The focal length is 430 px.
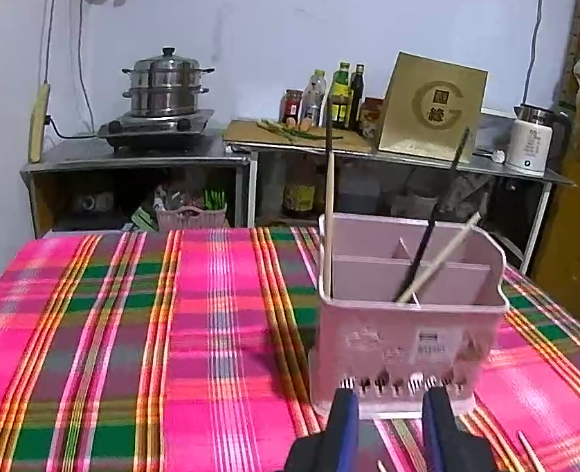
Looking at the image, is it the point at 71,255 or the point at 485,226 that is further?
the point at 485,226

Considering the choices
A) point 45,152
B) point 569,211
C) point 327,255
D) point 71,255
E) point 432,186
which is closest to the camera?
point 327,255

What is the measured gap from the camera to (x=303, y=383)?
1.190 feet

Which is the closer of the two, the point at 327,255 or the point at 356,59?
the point at 327,255

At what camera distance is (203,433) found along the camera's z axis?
0.995 ft

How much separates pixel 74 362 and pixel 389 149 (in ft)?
3.630

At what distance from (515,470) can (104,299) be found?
46.1 cm

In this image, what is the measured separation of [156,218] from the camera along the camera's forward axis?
4.343 ft

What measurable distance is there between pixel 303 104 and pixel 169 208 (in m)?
0.647

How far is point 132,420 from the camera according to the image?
30.9cm

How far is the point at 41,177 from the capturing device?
120.2cm

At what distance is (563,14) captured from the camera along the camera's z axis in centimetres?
142.9

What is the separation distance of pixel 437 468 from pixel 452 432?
1.2 centimetres

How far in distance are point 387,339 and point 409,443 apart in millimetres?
89

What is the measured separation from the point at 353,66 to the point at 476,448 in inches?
64.41

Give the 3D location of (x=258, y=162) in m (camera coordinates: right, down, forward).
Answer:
(-0.097, -0.215, 1.247)

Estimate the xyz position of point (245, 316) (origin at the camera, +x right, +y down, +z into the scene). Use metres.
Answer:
(-0.050, 0.085, 0.456)

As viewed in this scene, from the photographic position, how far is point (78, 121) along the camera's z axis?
1482 millimetres

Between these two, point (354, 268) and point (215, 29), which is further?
point (215, 29)

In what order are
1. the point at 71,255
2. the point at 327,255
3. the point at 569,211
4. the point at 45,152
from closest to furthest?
1. the point at 327,255
2. the point at 71,255
3. the point at 45,152
4. the point at 569,211

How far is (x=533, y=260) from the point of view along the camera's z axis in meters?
1.516

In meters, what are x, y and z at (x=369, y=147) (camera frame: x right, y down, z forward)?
(0.235, -0.270, 1.268)

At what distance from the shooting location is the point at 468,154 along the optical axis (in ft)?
4.101
